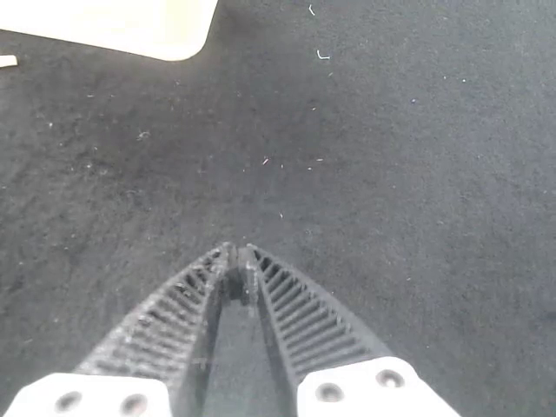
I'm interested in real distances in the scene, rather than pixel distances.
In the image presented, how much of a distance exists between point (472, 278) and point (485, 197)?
4.1cm

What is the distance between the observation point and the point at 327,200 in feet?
0.601

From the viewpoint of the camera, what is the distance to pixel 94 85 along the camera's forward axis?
7.83 inches

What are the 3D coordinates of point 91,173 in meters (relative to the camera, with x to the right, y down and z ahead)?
(-0.082, -0.013, 0.180)

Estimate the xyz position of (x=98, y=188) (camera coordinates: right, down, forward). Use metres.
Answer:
(-0.078, -0.007, 0.178)

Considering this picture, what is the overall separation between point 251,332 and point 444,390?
0.258ft

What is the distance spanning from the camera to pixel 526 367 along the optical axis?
6.29 inches

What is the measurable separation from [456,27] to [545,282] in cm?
15.0

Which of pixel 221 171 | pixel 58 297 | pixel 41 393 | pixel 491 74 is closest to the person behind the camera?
pixel 41 393

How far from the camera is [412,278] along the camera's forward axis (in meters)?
0.171

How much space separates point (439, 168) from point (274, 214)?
0.278 feet

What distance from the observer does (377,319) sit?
0.164 m

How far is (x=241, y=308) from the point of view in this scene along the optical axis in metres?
0.162

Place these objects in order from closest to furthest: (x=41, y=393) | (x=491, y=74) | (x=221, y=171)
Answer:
(x=41, y=393) → (x=221, y=171) → (x=491, y=74)

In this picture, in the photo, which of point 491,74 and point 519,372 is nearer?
point 519,372

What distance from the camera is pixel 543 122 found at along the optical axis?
208 mm

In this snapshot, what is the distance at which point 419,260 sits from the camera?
0.175 metres

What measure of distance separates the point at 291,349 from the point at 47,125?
164 mm

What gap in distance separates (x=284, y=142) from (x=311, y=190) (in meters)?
0.029

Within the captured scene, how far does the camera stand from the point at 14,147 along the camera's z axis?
183 mm

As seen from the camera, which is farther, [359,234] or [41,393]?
[359,234]

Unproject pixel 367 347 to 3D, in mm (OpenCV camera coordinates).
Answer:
(21, 33, 90)

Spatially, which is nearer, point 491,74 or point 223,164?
point 223,164
